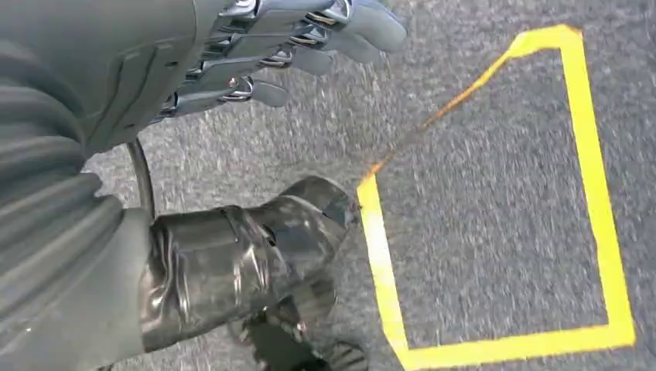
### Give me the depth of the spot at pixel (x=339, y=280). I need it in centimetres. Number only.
42

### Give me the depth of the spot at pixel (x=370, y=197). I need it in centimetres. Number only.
41

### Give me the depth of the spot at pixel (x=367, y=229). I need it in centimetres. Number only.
41

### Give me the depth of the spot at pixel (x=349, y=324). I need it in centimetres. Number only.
43

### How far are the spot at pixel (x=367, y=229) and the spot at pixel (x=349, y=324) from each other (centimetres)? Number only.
13

